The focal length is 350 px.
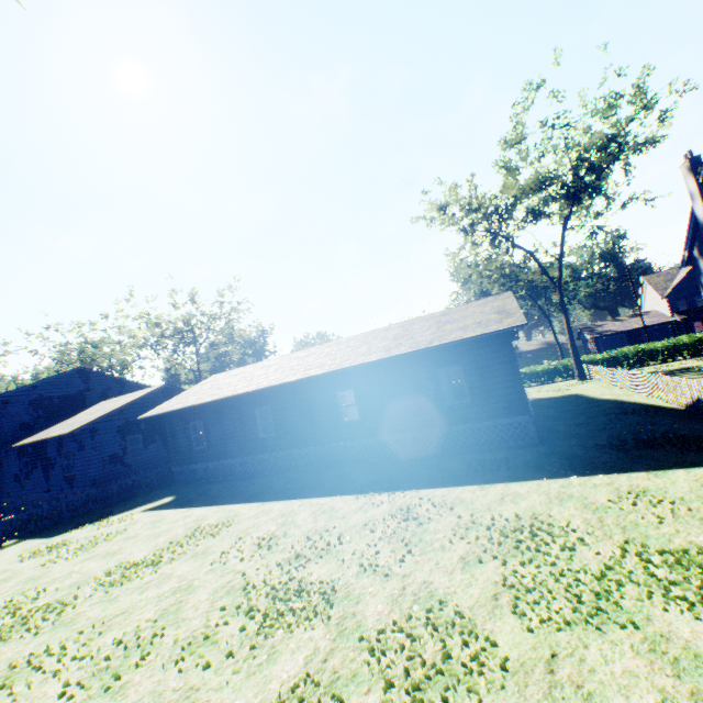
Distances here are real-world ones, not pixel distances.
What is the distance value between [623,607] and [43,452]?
1193 inches

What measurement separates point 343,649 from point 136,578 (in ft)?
22.4

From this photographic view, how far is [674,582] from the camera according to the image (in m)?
4.78

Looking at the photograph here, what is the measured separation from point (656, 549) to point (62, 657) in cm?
1001

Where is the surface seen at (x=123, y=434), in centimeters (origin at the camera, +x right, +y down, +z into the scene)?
(-1472, 536, 2270)

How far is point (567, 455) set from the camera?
1126 centimetres

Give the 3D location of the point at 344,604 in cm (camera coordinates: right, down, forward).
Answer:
(-12, 428, 594)

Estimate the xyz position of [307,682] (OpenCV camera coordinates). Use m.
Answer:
(-0.57, 4.22, 4.48)

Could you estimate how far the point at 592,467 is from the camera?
32.0ft

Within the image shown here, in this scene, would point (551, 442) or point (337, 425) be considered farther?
point (337, 425)

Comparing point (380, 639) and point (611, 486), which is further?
point (611, 486)

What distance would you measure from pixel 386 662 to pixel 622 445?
33.7 ft

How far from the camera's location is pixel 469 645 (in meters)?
4.52

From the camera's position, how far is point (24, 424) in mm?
26234

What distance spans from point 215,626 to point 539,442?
12.2m

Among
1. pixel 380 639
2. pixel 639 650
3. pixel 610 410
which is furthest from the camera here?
pixel 610 410

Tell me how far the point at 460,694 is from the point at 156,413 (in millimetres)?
20659

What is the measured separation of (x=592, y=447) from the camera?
1149cm

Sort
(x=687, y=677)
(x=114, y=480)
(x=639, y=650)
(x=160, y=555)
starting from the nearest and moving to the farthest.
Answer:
(x=687, y=677)
(x=639, y=650)
(x=160, y=555)
(x=114, y=480)

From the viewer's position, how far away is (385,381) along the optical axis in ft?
52.5

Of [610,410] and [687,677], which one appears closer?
[687,677]

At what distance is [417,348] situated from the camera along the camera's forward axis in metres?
14.1

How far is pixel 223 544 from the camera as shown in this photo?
995cm
